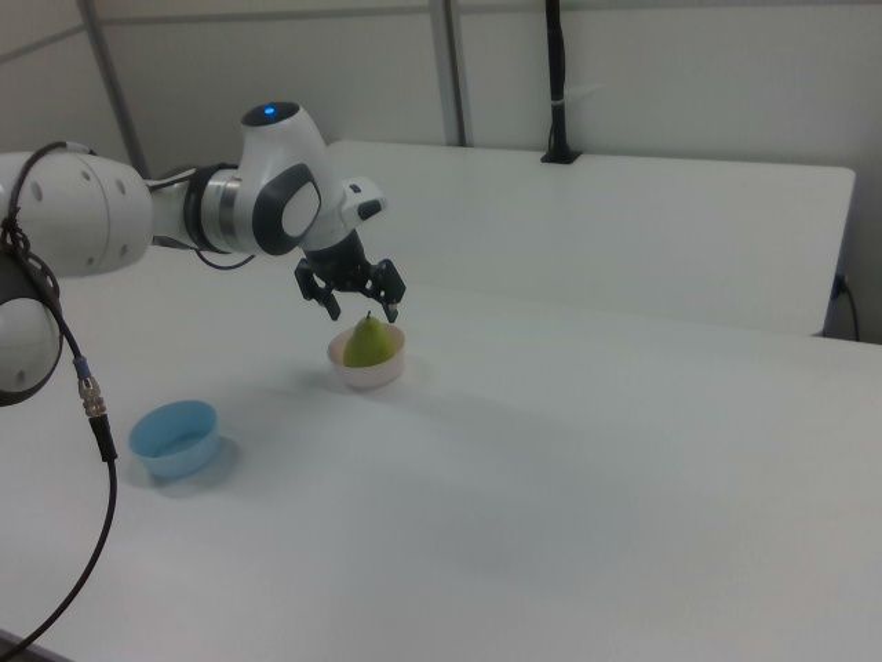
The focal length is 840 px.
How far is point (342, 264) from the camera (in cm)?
108.9
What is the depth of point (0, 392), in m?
0.595
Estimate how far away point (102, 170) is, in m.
0.724
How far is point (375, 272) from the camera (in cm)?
111.8
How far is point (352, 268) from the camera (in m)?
1.101
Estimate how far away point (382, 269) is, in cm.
110.7
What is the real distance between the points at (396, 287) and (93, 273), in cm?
47.6
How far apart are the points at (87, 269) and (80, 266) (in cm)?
1.1
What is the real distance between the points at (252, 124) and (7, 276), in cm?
40.9
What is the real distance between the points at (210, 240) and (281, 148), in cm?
13.5
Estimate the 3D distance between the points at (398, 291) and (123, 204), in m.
0.473
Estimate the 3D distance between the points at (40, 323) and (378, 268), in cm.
55.2
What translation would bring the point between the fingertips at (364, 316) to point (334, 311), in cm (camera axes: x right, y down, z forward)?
-4.4, -0.8, 0.5
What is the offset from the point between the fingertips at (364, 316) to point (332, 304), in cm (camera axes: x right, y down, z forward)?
-4.6, -1.8, 0.0
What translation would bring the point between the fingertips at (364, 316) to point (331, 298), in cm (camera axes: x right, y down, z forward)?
-4.7, -2.6, -0.4
